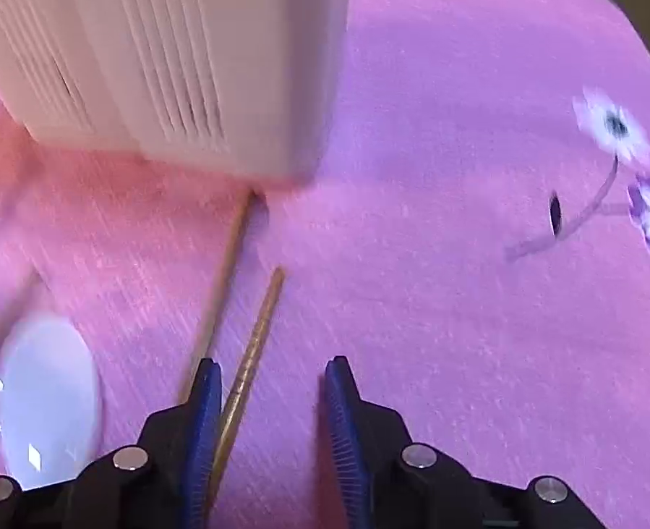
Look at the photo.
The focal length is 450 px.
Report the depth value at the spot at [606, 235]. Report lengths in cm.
16.5 centimetres

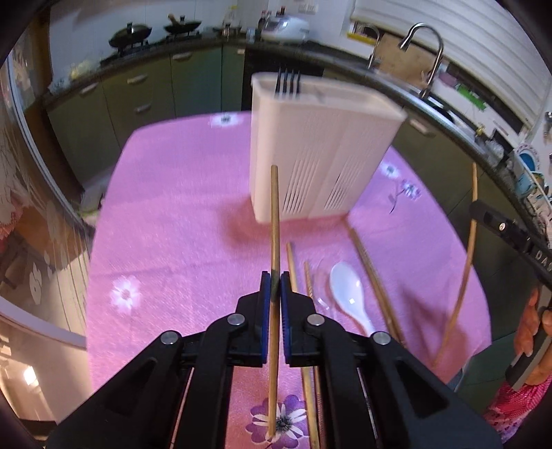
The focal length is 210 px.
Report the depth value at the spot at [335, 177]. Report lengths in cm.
21.3 centimetres

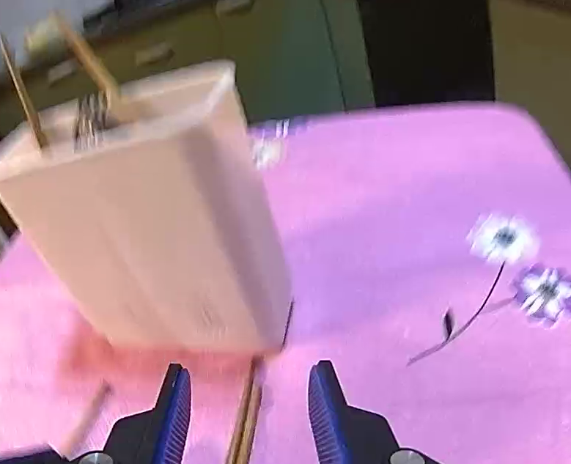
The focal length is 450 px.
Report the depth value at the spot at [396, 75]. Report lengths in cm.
131.4 centimetres

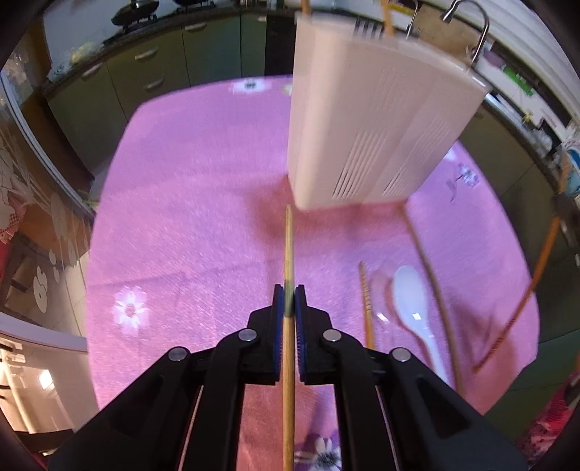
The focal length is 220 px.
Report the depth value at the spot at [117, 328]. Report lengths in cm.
14.1 centimetres

